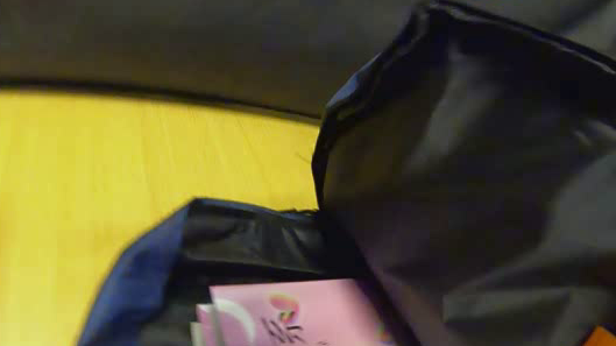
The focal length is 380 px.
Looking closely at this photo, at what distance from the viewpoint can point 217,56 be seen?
0.38m

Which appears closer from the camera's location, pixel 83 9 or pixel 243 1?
pixel 83 9

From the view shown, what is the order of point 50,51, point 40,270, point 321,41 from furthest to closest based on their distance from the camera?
point 321,41, point 50,51, point 40,270

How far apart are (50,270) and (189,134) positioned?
0.25m

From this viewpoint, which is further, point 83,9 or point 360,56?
point 360,56

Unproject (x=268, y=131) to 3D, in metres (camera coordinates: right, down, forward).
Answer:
(-0.052, -0.065, 0.509)

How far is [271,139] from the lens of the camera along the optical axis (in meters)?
0.50

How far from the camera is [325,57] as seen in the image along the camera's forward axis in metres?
0.43

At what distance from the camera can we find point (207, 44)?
36.2cm

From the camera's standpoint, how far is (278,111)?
50.9cm

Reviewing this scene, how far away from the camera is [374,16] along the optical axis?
402 mm

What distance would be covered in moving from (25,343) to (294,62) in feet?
1.37

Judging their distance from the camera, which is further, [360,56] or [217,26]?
[360,56]

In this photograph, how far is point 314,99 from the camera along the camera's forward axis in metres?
0.50

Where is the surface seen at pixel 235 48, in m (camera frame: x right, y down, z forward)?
(-0.067, -0.154, 0.380)

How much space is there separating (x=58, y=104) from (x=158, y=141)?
132mm

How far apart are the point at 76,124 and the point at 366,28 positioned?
355mm

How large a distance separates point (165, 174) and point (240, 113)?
0.17 meters

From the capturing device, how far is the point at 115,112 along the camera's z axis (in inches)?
15.62

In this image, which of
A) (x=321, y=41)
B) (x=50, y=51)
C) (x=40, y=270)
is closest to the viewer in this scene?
(x=40, y=270)

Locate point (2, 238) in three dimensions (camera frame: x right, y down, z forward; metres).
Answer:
(-0.249, 0.052, 0.228)

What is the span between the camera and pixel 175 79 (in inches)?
15.09
